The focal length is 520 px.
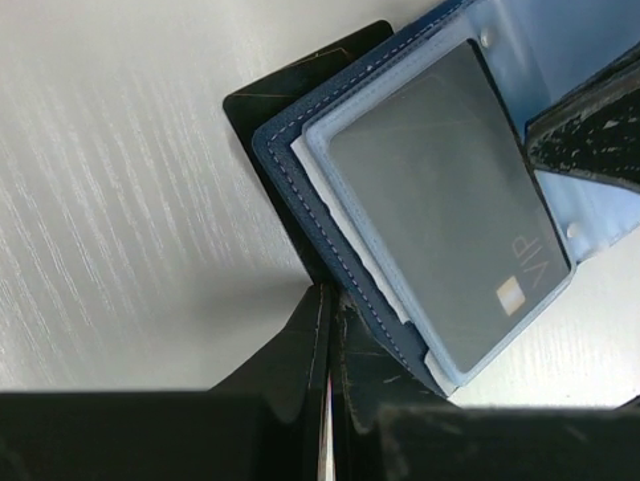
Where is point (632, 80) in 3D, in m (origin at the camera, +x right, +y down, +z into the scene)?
(0.074, -0.038, 0.121)

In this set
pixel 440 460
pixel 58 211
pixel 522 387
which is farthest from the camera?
pixel 522 387

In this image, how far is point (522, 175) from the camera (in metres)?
0.15

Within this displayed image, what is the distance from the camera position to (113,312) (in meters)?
0.13

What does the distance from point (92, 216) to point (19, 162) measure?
20 mm

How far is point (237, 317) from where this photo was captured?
0.14 m

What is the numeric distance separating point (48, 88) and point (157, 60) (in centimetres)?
2.5

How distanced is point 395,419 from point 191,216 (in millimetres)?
109

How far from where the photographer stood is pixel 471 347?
15.8 centimetres

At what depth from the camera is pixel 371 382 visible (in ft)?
0.27

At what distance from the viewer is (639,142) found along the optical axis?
0.13 m

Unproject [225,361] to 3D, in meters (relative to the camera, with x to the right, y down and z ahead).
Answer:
(-0.026, 0.034, 0.145)

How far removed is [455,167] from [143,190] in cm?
8.3

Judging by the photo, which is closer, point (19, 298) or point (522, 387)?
point (19, 298)

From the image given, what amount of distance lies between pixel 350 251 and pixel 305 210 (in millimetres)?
17

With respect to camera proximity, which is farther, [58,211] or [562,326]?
[562,326]

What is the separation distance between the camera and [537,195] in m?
0.16

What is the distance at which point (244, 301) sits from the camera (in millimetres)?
144

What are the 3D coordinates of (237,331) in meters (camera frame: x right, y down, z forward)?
(-0.023, 0.025, 0.145)

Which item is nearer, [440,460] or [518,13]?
[440,460]

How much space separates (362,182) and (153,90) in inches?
2.22

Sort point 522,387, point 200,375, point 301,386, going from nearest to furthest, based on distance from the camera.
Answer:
point 301,386
point 200,375
point 522,387

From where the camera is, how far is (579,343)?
0.644ft
